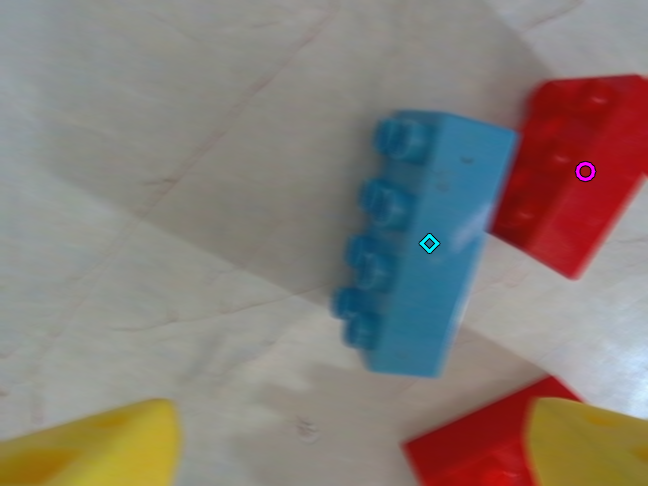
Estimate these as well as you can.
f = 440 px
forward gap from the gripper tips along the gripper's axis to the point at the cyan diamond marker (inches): 0.9
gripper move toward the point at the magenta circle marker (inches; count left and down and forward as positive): [-2.2, -1.8, +1.3]
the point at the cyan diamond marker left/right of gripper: right
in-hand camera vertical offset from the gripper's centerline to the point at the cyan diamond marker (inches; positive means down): -1.2
